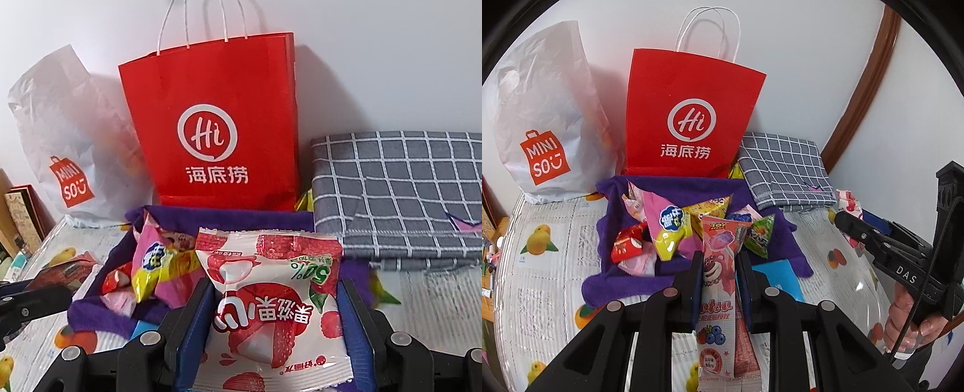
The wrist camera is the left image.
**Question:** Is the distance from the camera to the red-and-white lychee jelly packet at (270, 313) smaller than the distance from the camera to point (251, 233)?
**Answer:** Yes.

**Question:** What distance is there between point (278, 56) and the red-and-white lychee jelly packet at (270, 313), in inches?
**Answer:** 11.0 inches.

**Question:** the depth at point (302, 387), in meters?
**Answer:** 0.078 meters.

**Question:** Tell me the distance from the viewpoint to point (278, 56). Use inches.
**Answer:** 11.4 inches.

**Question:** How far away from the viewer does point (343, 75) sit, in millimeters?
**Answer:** 389 millimeters.

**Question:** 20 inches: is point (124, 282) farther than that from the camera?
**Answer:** No.

